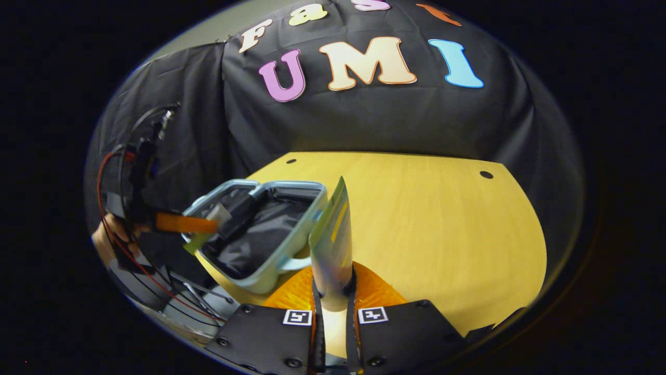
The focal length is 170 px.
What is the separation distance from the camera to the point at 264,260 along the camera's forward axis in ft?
0.979

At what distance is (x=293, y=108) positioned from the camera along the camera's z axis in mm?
671

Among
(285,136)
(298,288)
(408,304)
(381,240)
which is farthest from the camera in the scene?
(285,136)

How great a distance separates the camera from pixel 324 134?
0.719m

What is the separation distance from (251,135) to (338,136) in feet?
1.845

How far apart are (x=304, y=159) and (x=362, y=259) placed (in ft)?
2.086

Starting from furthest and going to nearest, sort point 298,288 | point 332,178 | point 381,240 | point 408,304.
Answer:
point 332,178 > point 381,240 > point 298,288 > point 408,304

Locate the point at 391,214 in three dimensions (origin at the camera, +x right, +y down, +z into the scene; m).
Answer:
(0.132, 0.059, 0.358)

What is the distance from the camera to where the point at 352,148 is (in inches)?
28.64

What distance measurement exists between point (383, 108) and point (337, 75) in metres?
0.247

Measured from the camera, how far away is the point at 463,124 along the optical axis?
1.470 ft

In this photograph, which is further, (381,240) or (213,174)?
(213,174)

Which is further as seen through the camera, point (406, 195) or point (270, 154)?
point (270, 154)

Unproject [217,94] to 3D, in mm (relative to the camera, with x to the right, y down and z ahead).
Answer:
(-785, -743, 704)

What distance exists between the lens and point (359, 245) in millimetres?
308

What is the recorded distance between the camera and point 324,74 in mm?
519

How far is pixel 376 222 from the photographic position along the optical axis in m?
0.347

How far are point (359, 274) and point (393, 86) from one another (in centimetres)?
67.7

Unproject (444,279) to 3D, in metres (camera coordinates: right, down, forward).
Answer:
(0.187, 0.170, 0.195)

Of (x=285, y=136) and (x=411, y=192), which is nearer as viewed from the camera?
(x=411, y=192)

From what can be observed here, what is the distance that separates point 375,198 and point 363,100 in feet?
1.490

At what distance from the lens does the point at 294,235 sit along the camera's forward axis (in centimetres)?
28.1

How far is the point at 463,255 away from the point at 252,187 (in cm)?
60.6
